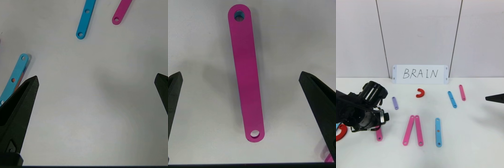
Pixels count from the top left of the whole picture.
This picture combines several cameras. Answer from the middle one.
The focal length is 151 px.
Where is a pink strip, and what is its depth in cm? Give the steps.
Pixel: (246, 72)
Endpoints: (236, 74), (257, 72)
Size in the image = √((257 - 236)² + (74 - 72)²) = 21 px
Physical size ≈ 2.0 cm
Distance from the camera = focal length · physical size / size in the image = 151 · 2.0 / 21 = 14.4 cm
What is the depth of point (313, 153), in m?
0.173
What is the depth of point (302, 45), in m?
0.146
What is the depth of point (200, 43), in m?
0.141
